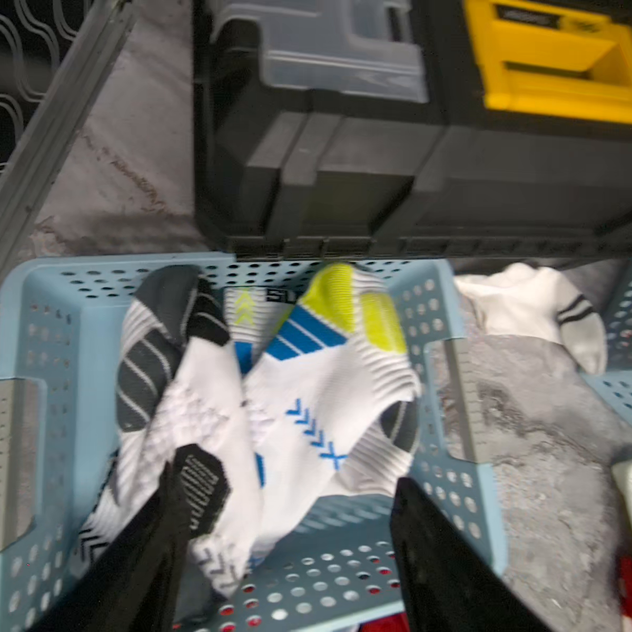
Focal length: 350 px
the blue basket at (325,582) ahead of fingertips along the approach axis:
6.5 centimeters
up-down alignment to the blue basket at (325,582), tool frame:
16.9 centimeters down
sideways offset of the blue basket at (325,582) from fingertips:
2.2 centimeters right
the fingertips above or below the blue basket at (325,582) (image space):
above
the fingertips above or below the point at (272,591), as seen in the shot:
above
